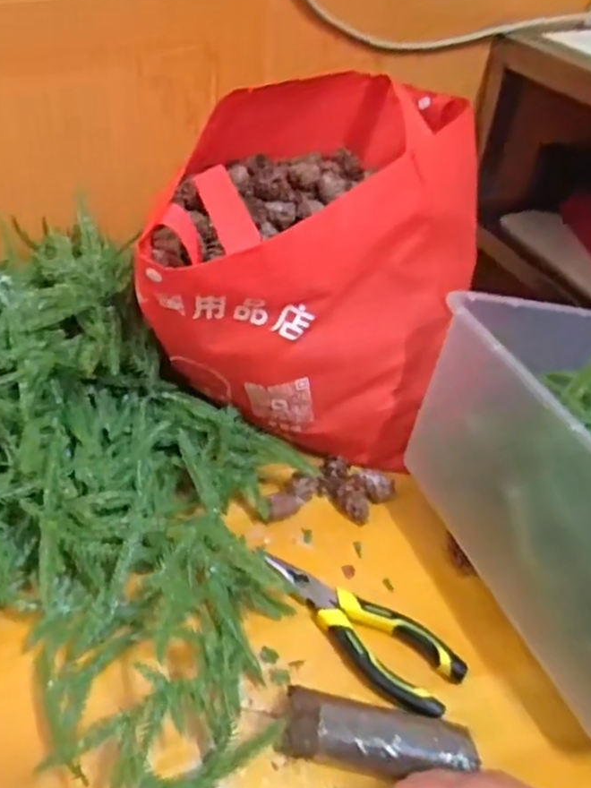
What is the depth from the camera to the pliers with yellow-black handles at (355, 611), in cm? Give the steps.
Edges: (265, 558), (462, 683)
Actual span across the line of sight ≈ 15.8 cm
Apparent span = √((462 − 265)² + (683 − 558)²) = 233 px
Focal length ≈ 700 px
Distance from the camera = focal length × actual span / apparent span = 700 × 15.8 / 233 = 47.5 cm
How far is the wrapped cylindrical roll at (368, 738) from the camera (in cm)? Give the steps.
Edges: (283, 717), (480, 762)
Actual span across the line of sight ≈ 11.9 cm
Apparent span = √((480 − 283)² + (762 − 717)²) = 202 px
Distance from the camera = focal length × actual span / apparent span = 700 × 11.9 / 202 = 41.2 cm
